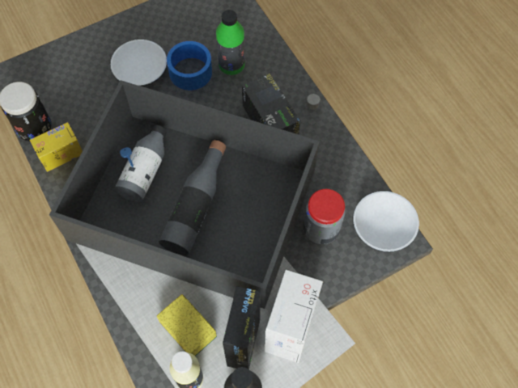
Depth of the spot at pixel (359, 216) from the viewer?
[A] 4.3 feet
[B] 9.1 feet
[A] 4.3 feet
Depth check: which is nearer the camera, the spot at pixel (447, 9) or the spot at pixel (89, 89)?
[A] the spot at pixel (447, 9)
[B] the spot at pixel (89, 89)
[B] the spot at pixel (89, 89)
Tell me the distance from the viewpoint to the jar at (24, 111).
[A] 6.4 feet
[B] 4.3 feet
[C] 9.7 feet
[B] 4.3 feet
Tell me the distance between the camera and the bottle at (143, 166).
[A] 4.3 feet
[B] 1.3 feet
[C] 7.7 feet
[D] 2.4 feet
[A] 4.3 feet
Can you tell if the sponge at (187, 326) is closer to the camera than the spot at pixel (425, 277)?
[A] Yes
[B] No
[A] Yes
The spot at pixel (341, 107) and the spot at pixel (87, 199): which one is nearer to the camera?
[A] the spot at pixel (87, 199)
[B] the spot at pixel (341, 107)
[A] the spot at pixel (87, 199)
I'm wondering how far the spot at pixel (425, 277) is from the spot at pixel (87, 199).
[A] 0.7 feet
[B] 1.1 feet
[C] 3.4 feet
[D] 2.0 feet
[C] 3.4 feet
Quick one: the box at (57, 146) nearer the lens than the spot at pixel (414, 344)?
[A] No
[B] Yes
[B] Yes
